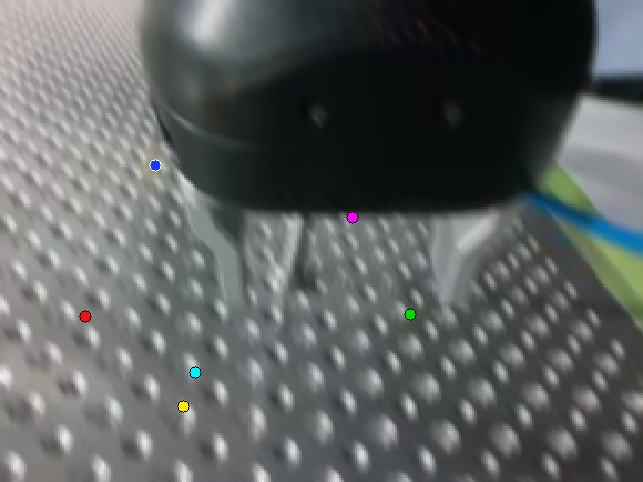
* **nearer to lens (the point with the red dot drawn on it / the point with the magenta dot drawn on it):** the point with the red dot drawn on it
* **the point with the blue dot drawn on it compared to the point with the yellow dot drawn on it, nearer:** the point with the yellow dot drawn on it
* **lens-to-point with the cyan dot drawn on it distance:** 185 mm
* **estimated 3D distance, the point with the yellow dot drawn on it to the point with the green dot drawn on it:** 101 mm
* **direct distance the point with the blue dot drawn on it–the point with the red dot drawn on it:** 123 mm
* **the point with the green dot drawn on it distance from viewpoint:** 237 mm
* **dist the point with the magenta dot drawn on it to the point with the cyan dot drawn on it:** 135 mm
